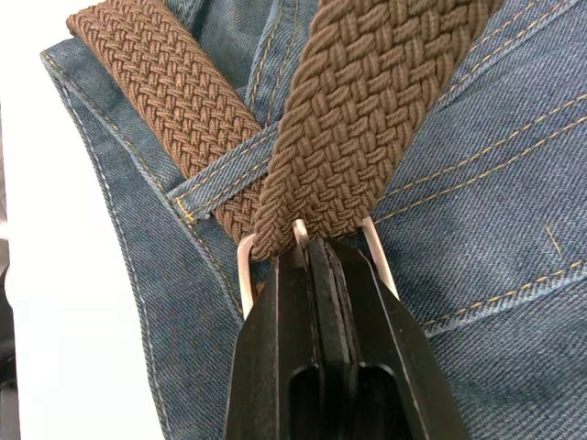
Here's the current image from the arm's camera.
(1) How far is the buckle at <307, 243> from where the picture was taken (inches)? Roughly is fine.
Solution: Around 3 inches.
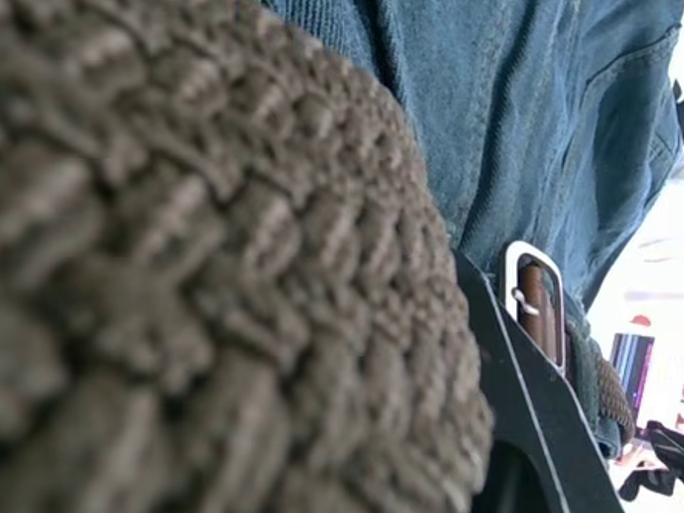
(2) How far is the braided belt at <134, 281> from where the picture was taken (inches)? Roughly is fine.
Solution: Around 2 inches.
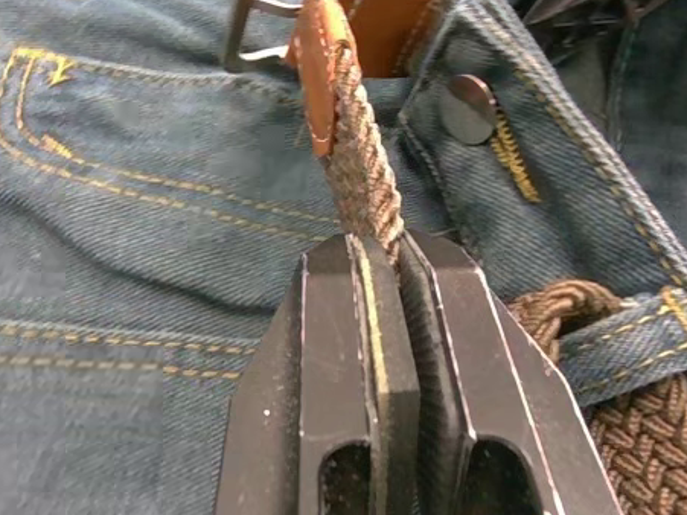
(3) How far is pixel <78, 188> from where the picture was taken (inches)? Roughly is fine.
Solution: Around 5 inches.
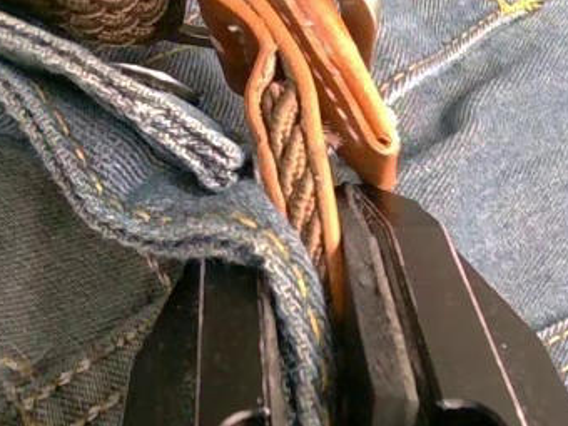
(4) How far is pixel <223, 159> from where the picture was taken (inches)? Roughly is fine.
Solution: Around 3 inches.
